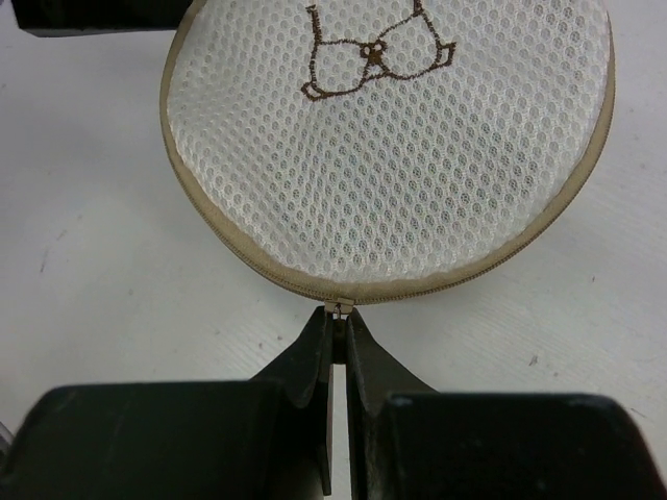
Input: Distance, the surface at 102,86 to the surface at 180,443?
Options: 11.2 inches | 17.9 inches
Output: 17.9 inches
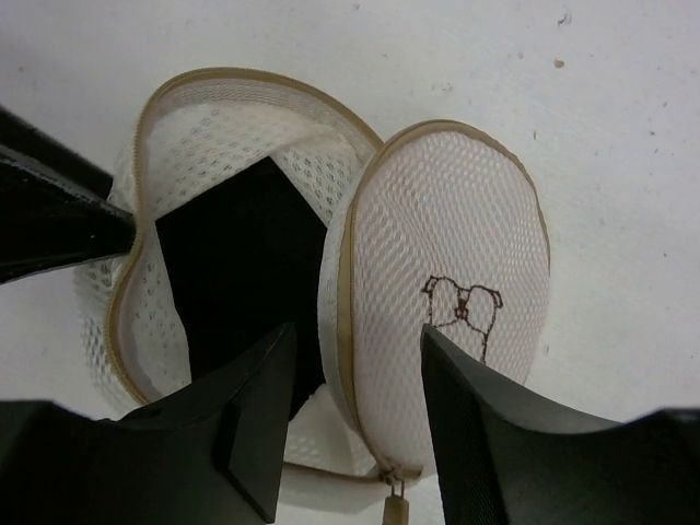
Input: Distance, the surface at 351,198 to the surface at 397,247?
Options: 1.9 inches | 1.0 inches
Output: 1.0 inches
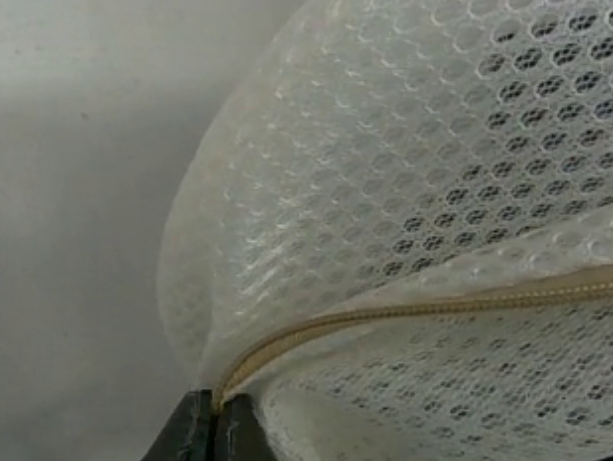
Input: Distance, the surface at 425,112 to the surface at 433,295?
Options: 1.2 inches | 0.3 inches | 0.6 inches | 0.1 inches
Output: 1.2 inches
